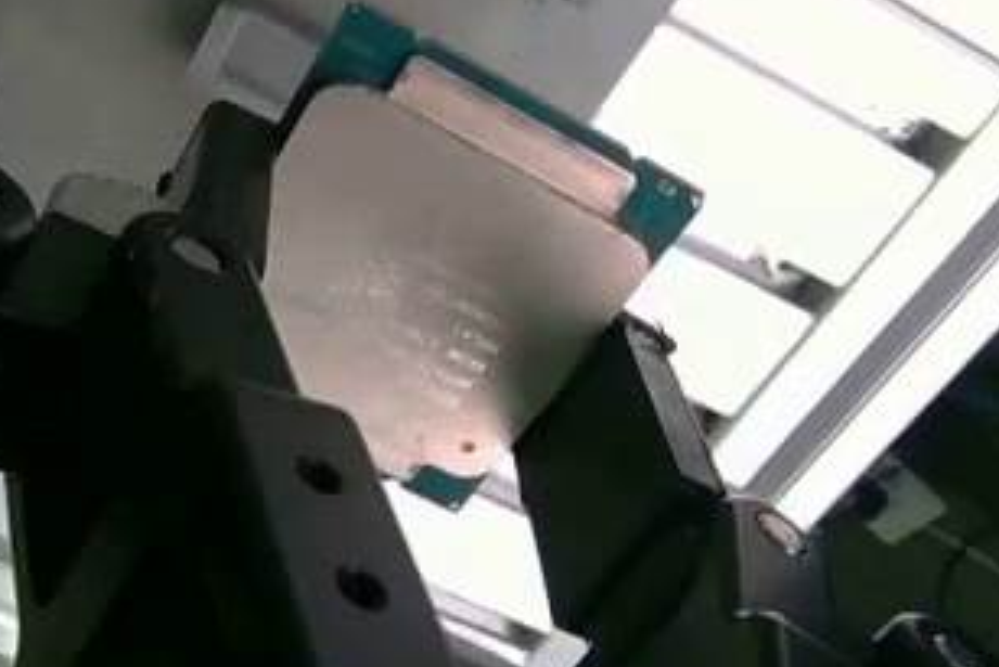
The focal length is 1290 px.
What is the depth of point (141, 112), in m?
0.26
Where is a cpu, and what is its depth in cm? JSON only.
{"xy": [470, 278], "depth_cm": 14.2}
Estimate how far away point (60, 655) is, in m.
0.09
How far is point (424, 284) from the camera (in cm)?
14.3
